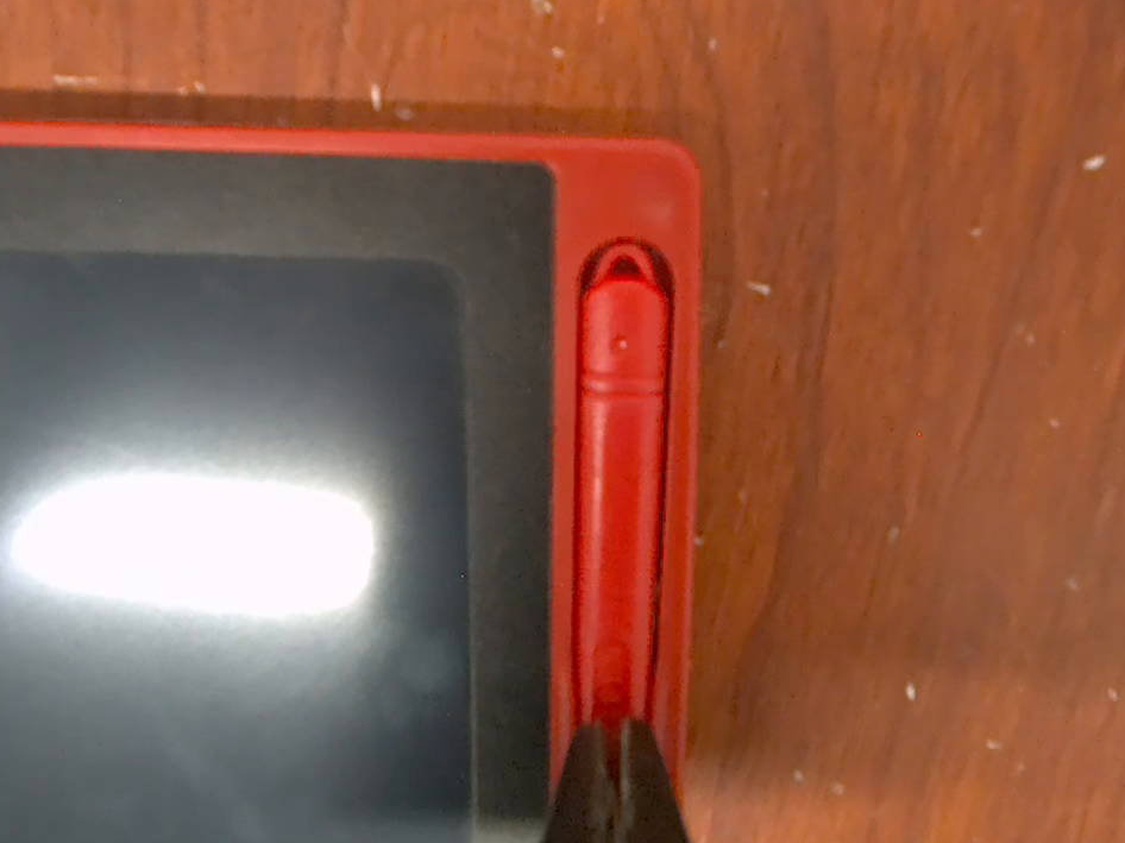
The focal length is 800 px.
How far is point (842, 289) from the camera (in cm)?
8.8
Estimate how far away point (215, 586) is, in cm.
9.1
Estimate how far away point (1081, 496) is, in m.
0.10
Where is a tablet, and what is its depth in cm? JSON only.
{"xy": [50, 457], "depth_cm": 8.7}
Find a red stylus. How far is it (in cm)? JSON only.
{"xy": [628, 303], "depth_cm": 8.3}
